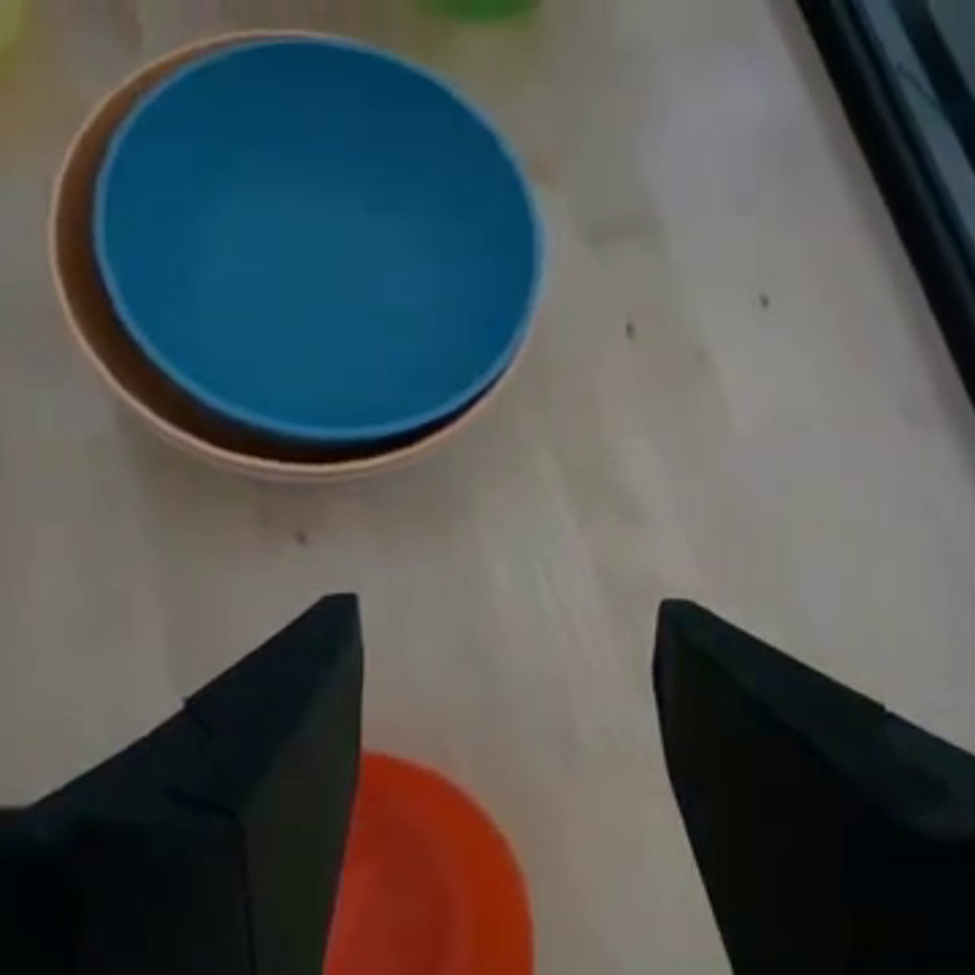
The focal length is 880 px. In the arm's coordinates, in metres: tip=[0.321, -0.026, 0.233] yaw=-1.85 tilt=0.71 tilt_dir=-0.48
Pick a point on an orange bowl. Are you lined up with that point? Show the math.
Orange bowl: pixel (212, 437)
Where the gripper would land if lowered vertically: (340, 744)
Error right in the picture ≈ -0.051 m
Error up in the picture ≈ 0.094 m
Picture right, in the arm's axes = (cos(yaw), sin(yaw)) = (cos(-1.85), sin(-1.85)) = (-0.276, -0.961)
Picture up, in the arm's axes = (-sin(yaw), cos(yaw)) = (0.961, -0.276)
Move = error right × picture right + error up × picture up = -0.051 × (-0.276, -0.961) + 0.094 × (0.961, -0.276) = (0.104, 0.023) m
Target = tip + move = (0.321, -0.026) + (0.104, 0.023) = (0.425, -0.003) m
Length of the move = √(0.104² + 0.023²) = 0.107 m
Lined up (within 0.02 m)? 0.107 ≥ 0.02, so no
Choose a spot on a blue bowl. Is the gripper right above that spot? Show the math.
Blue bowl: pixel (320, 231)
Where the gripper would land if lowered vertically: (340, 744)
Error right in the picture ≈ -0.017 m
Error up in the picture ≈ 0.191 m
Picture right, in the arm's axes = (cos(yaw), sin(yaw)) = (cos(-1.85), sin(-1.85)) = (-0.276, -0.961)
Picture up, in the arm's axes = (-sin(yaw), cos(yaw)) = (0.961, -0.276)
Move = error right × picture right + error up × picture up = -0.017 × (-0.276, -0.961) + 0.191 × (0.961, -0.276) = (0.188, -0.036) m
Target = tip + move = (0.321, -0.026) + (0.188, -0.036) = (0.509, -0.062) m
Length of the move = √(0.188² + (-0.036)²) = 0.191 m
Lined up (within 0.02 m)? 0.191 ≥ 0.02, so no
